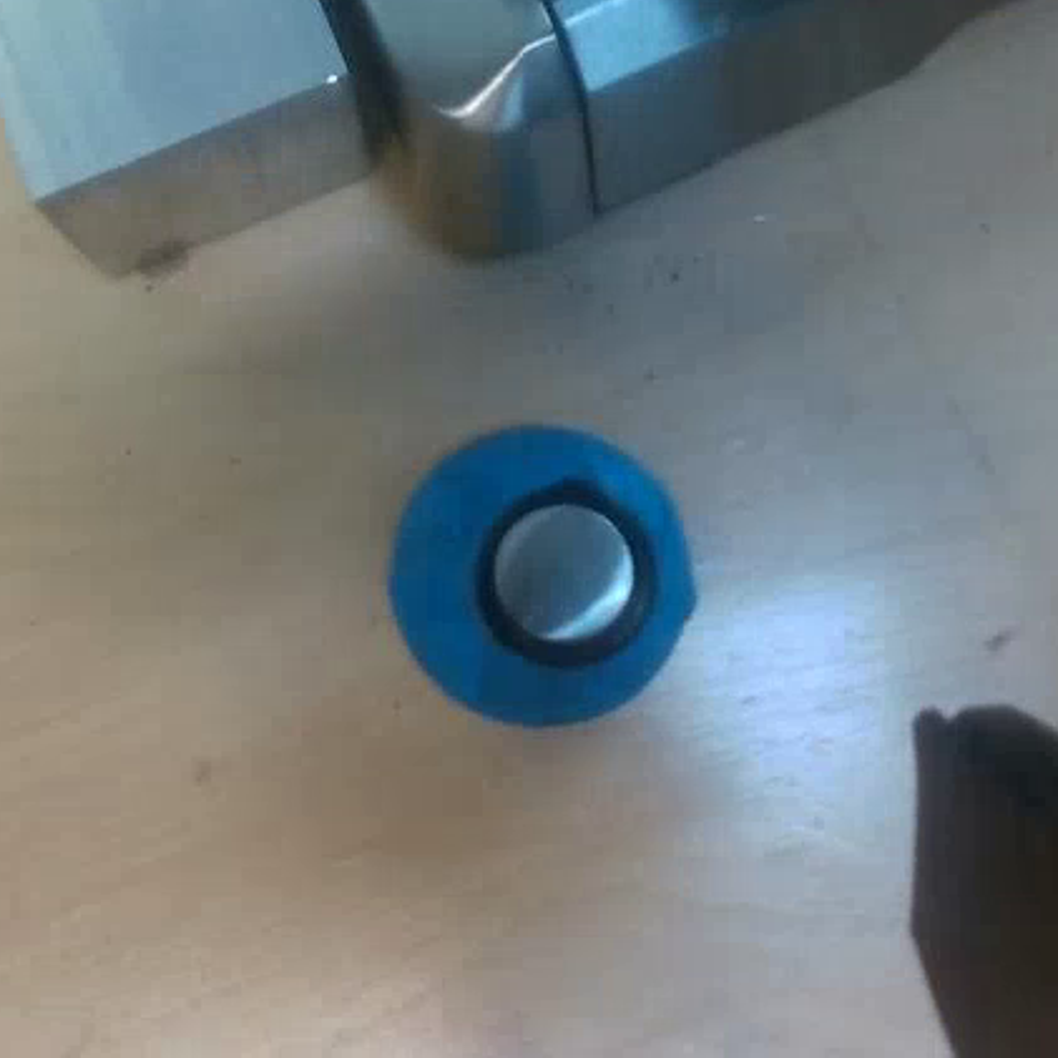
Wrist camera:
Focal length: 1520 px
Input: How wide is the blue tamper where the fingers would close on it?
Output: 0.050 meters
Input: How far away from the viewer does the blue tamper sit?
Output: 0.194 meters
